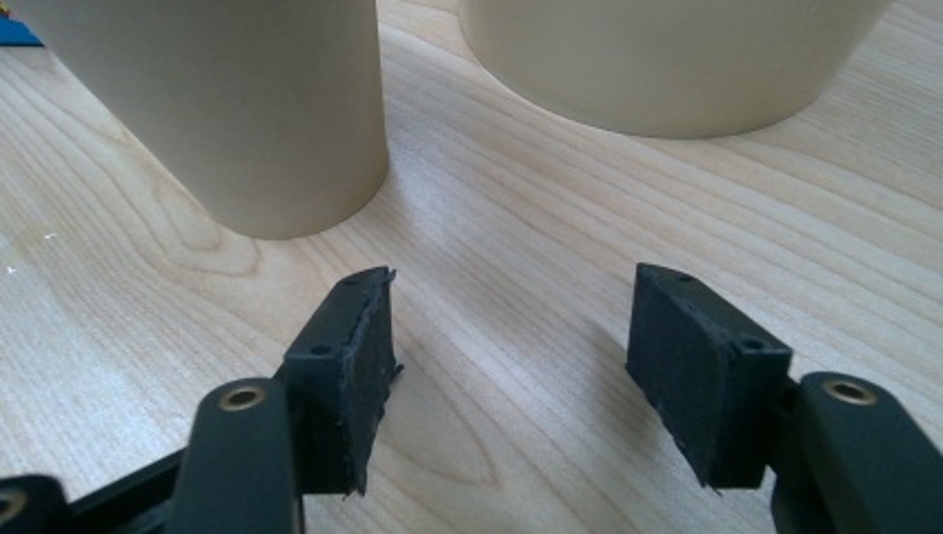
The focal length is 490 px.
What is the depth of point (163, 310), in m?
0.115
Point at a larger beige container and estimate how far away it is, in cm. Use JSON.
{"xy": [650, 67], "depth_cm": 12.7}
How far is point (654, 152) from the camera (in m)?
0.142
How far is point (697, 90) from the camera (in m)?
0.130
